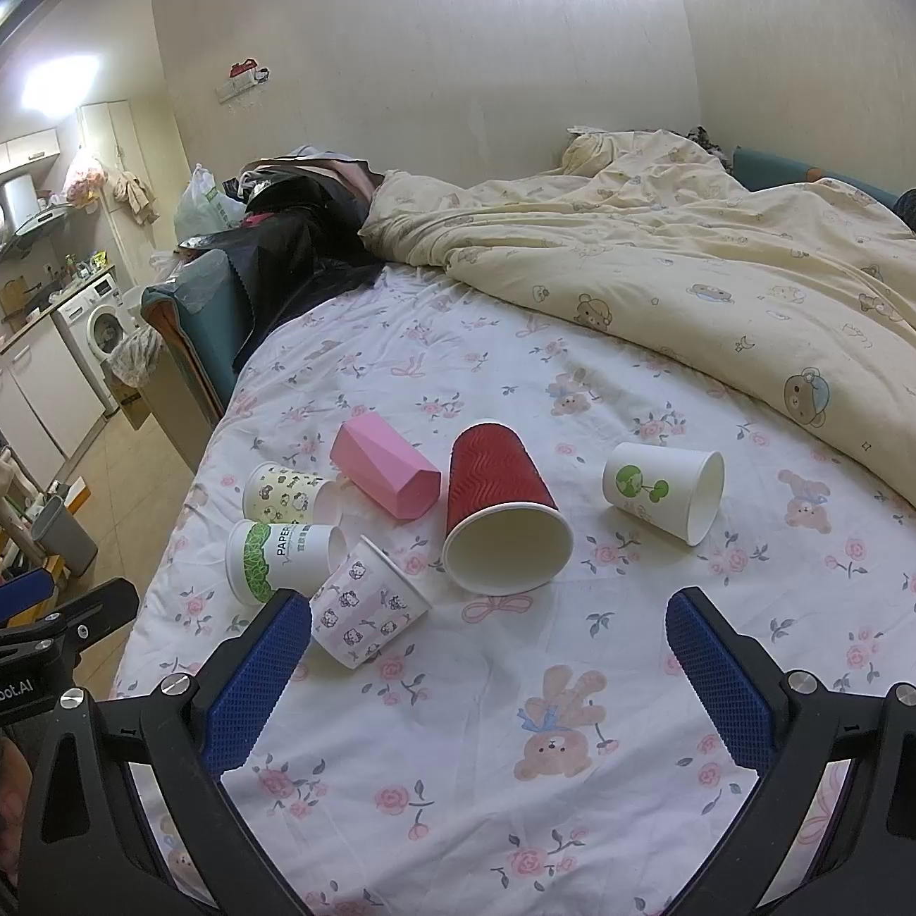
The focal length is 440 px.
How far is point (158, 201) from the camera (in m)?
2.064
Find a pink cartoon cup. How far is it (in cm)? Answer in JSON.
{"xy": [368, 607], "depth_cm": 25.0}
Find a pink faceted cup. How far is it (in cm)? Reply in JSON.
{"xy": [386, 469], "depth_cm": 34.8}
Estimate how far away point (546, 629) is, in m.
0.277
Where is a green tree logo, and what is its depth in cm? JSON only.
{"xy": [664, 490], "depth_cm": 28.4}
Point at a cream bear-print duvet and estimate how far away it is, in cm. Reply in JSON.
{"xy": [752, 282], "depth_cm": 45.9}
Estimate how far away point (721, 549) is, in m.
0.290
